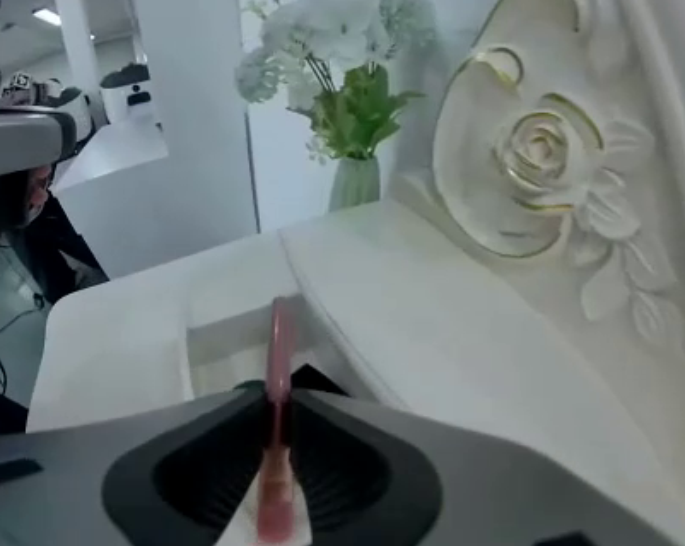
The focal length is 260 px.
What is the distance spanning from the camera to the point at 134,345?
0.204 meters

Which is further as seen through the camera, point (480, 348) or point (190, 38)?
point (190, 38)

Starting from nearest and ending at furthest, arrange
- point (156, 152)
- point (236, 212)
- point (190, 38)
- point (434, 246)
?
point (434, 246) → point (190, 38) → point (156, 152) → point (236, 212)

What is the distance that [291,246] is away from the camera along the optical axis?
0.657 ft

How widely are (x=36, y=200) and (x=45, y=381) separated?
21.1cm

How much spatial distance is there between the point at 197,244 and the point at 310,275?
2.534ft

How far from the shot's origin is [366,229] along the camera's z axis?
22.6 centimetres

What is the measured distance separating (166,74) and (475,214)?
2.311 feet

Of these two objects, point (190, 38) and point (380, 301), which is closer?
point (380, 301)

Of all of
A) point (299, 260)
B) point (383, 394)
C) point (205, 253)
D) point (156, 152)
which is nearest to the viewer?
point (383, 394)

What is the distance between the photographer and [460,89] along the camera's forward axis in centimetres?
15.7

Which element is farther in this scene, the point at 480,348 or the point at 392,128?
the point at 392,128

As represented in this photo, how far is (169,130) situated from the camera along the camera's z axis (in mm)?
514

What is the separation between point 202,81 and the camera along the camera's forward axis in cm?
48.2

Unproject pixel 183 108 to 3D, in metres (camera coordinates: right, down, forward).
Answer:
(-0.383, -0.428, 0.499)

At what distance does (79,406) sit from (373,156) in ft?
1.227

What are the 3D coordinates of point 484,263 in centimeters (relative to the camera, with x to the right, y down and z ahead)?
(11.1, -0.7, 20.0)

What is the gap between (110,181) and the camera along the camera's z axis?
1.635 ft

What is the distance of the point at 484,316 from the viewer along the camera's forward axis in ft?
0.566

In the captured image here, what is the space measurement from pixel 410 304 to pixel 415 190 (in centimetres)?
11.2

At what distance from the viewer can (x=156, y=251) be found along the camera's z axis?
2.340 ft

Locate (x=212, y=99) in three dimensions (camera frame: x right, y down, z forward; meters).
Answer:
(-0.313, -0.455, 0.526)

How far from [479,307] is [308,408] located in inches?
5.49
